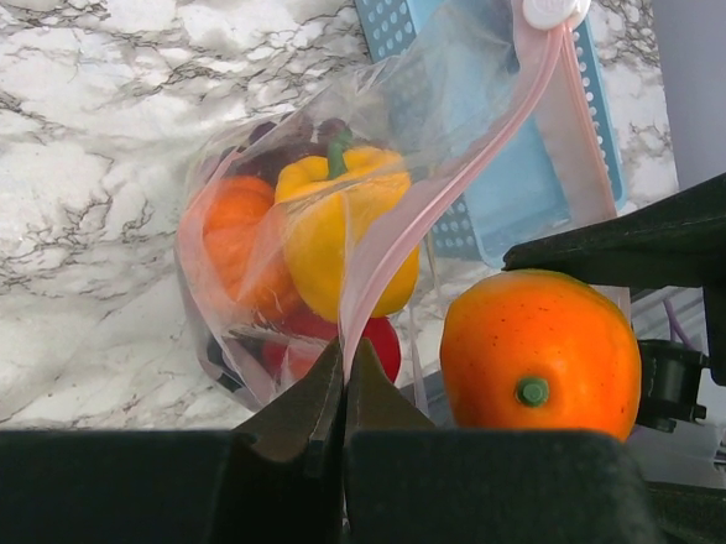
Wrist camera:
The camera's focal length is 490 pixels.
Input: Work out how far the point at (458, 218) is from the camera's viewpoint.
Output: The point at (458, 218) sits 418 mm from the camera.
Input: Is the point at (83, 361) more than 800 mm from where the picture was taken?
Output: No.
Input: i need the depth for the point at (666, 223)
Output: The point at (666, 223) lies at roughly 141 mm from the camera.
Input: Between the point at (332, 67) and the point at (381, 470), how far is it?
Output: Straight-line distance, the point at (381, 470) to the point at (332, 67): 447 mm.
